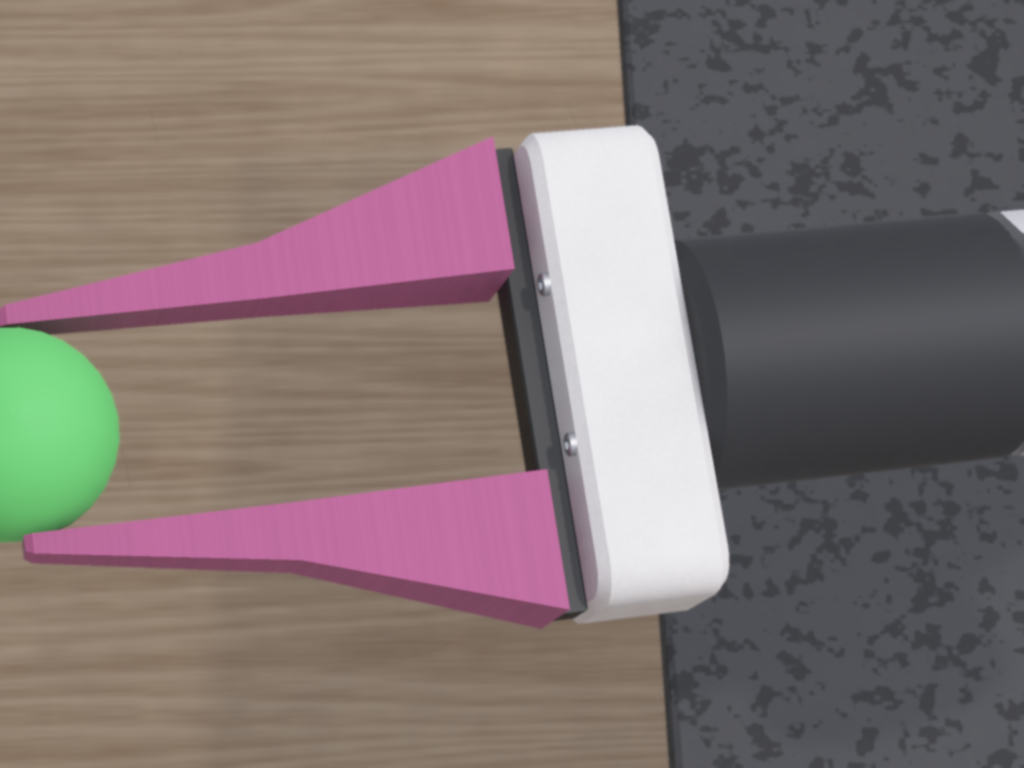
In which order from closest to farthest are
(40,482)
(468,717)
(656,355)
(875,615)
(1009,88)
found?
1. (40,482)
2. (656,355)
3. (875,615)
4. (1009,88)
5. (468,717)

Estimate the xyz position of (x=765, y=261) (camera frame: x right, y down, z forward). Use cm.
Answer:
(5.3, -2.5, 53.6)

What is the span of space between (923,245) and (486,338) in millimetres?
1111

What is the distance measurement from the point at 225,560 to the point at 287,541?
0.042 feet

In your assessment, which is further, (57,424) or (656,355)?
(656,355)

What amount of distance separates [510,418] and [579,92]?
0.281 metres

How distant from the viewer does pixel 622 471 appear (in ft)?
1.711

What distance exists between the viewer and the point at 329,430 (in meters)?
1.609

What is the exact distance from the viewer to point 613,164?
538 millimetres

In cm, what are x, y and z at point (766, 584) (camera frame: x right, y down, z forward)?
(8.0, 6.3, 81.2)

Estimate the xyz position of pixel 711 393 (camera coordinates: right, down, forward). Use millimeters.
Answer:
(41, 2, 527)

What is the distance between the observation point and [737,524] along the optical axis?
2.709 feet

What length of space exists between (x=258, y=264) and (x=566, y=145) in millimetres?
69

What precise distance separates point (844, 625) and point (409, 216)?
12.46 inches

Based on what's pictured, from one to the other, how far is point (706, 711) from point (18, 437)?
0.341 metres

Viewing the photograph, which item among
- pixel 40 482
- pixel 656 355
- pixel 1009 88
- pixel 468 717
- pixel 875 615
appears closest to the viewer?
pixel 40 482

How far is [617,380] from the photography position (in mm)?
526

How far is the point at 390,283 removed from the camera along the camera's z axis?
0.530 m

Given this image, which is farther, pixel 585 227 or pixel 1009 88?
pixel 1009 88

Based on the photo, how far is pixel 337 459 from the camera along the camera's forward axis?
5.235 ft

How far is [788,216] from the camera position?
903mm

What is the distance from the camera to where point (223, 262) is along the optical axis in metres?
0.526

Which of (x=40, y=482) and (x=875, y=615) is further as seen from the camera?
(x=875, y=615)
